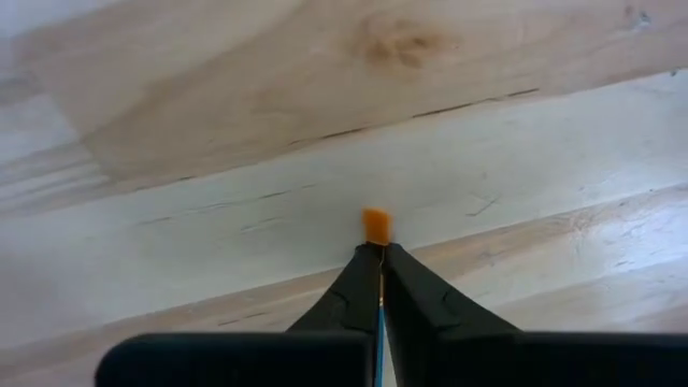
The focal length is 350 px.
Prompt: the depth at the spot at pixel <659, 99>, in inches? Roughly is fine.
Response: 4 in.

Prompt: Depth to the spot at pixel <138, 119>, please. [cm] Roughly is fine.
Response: 9 cm.

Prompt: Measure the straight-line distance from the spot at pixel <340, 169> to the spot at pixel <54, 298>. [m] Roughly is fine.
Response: 0.10 m.

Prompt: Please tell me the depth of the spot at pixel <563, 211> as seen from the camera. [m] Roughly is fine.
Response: 0.12 m.

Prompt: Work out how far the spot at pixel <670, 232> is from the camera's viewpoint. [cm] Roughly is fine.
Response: 12 cm.

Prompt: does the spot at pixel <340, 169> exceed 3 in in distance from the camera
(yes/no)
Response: Yes.

